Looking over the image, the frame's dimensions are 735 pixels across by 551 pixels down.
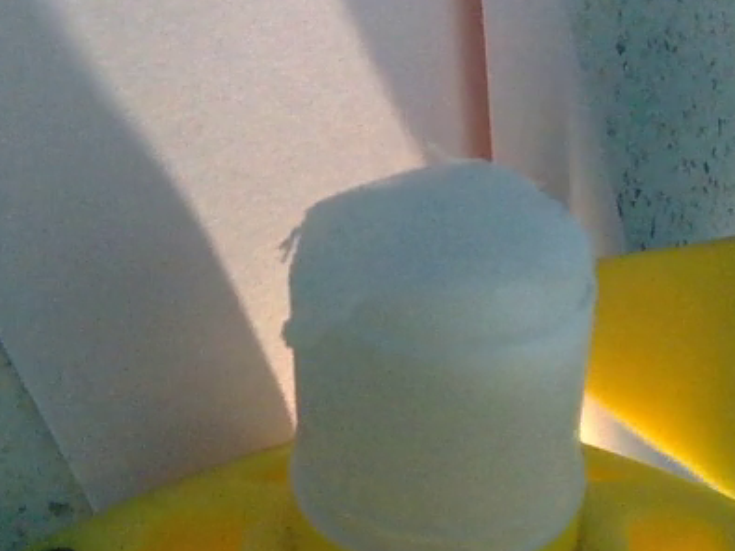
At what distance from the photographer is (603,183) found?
0.15m

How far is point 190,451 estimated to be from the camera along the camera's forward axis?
92 millimetres

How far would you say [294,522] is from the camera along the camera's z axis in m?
0.07

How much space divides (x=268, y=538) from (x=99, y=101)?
0.165 ft

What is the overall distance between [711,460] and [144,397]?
0.228 ft

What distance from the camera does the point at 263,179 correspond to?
96 mm

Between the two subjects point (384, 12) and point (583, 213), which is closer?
point (384, 12)

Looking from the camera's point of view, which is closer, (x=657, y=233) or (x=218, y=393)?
(x=218, y=393)

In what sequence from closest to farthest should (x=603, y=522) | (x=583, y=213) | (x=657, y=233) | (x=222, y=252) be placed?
(x=603, y=522) < (x=222, y=252) < (x=583, y=213) < (x=657, y=233)

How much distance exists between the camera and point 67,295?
81 mm

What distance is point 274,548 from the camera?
0.07 m

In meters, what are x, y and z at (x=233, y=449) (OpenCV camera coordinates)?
(-0.017, 0.022, 0.095)

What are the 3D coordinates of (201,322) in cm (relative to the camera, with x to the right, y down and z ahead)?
(-2.0, 0.6, 9.2)

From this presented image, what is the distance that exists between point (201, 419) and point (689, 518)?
0.06m

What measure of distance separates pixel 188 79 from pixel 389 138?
0.110 ft

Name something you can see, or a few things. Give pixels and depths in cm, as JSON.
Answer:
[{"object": "yellow glue stick", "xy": [440, 326], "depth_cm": 4.7}]

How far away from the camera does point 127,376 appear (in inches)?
3.39

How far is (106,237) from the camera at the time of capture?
8.4 centimetres
